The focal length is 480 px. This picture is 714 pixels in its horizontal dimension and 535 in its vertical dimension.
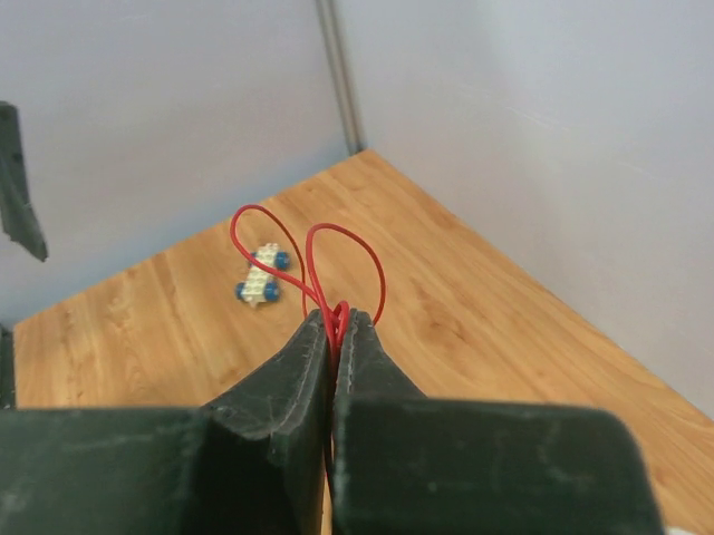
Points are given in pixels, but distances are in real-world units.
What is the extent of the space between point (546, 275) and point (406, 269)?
195 mm

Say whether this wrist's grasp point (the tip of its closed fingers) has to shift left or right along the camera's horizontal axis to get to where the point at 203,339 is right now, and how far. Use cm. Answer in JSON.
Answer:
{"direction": "left", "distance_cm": 21.6}

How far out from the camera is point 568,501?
1.16 inches

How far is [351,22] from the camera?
0.763 metres

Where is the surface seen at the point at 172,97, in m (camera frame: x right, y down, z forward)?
(-0.292, -0.270, 0.751)

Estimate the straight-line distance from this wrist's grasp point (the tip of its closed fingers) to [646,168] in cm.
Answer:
39.6

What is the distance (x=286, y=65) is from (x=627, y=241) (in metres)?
0.605

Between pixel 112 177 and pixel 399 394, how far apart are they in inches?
32.38

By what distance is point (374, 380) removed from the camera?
0.088 meters

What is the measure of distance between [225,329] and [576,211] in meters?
0.491

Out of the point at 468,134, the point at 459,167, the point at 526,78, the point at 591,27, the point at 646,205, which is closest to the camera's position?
the point at 591,27

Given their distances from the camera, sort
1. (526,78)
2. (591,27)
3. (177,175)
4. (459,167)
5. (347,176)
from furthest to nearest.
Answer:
(347,176), (177,175), (459,167), (526,78), (591,27)

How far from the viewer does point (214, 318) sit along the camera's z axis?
2.355 ft

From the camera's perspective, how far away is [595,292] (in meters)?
0.567

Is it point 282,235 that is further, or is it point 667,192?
point 282,235

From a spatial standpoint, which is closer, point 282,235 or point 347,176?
point 282,235

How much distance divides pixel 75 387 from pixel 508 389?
592 mm

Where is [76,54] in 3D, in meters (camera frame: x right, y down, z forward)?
(-0.390, -0.297, 0.654)

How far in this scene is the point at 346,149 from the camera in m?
0.978

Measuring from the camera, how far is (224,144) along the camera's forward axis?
83.8cm

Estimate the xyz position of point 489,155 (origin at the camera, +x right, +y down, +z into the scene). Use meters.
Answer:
(0.171, -0.145, 0.619)

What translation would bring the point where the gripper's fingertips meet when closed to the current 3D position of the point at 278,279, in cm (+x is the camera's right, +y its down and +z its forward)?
(-11.5, 0.1, 59.9)

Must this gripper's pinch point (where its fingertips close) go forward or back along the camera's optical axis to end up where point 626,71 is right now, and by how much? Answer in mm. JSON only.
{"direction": "forward", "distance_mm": 248}

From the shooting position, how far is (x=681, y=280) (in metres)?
0.451

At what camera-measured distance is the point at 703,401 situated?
0.498 m

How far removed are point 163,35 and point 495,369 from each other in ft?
2.161

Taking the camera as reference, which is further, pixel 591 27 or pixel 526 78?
pixel 526 78
